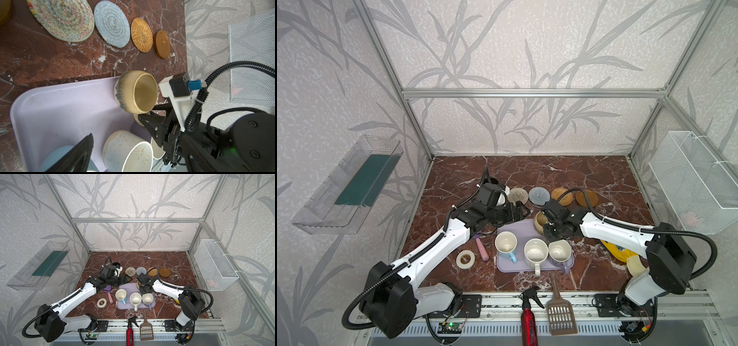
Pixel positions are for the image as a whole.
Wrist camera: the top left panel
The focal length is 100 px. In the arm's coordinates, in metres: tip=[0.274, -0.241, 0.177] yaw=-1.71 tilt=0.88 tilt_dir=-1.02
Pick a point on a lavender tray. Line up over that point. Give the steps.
Lavender tray: pixel (62, 107)
Spot straight below the gripper: (85, 113)
Offset right in the picture ≈ -0.041 m
Offset up in the picture ≈ 0.017 m
Picture right, in the arm's axes = (cos(yaw), sin(yaw)) = (cos(-1.71), sin(-1.71)) = (-0.139, -0.990)
Picture up, in the arm's axes = (-sin(yaw), cos(yaw)) = (0.990, -0.139)
Move = offset right * picture right + offset up * picture up = -0.041 * (-0.139, -0.990) + 0.017 * (0.990, -0.139) = (0.023, 0.038) m
New position = tip + move = (0.274, -0.241) + (0.023, 0.038) = (0.297, -0.203) m
Length of the move = sqrt(0.023^2 + 0.038^2) = 0.044 m
Already lined up (within 0.02 m)? 0.044 >= 0.02, so no
